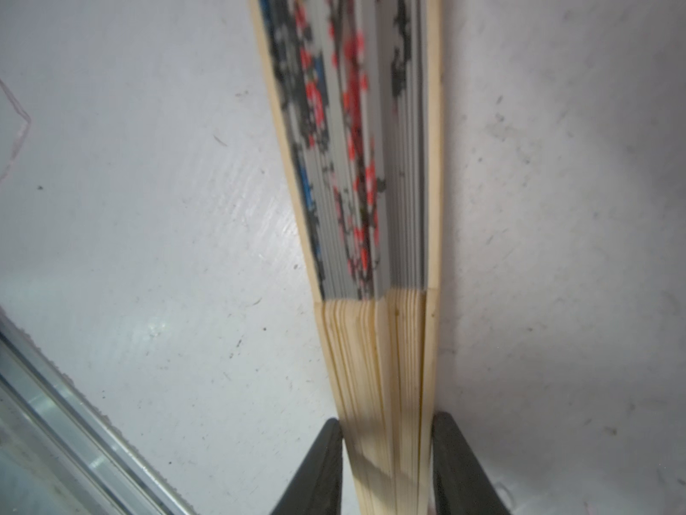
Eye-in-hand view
Q1. Of the point at x=121, y=58 and the point at x=194, y=385, which has the smaller depth? Format: JSON
A1. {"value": "point at x=121, y=58"}

Q2. How far is the point at x=194, y=385 located from the point at x=112, y=410 (centimetres)? Format: JSON
A2. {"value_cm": 5.8}

Q3. Work out how far the point at x=198, y=340 is from the camera's viewpoint. In centimetres, please. Format: JSON
A3. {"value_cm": 11.4}

Q4. Depth to the point at x=112, y=410, please. In centimetres, please. Format: JSON
A4. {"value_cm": 14.2}

Q5. How far does the point at x=265, y=171 lie from the point of view of this shot (centimetres)? Format: JSON
A5. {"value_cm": 9.0}

Q6. camera to the point at x=176, y=447 distance pls
In centimetres, please. Format: JSON
A6. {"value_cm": 13.3}

Q7. What depth would a depth sensor at the camera report for the point at x=444, y=85 (centimetres)? Format: JSON
A7. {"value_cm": 7.1}

Q8. Quick check: how far is the point at x=198, y=340 from the point at x=121, y=58 (centimetres)? Format: JSON
A8. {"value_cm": 9.3}

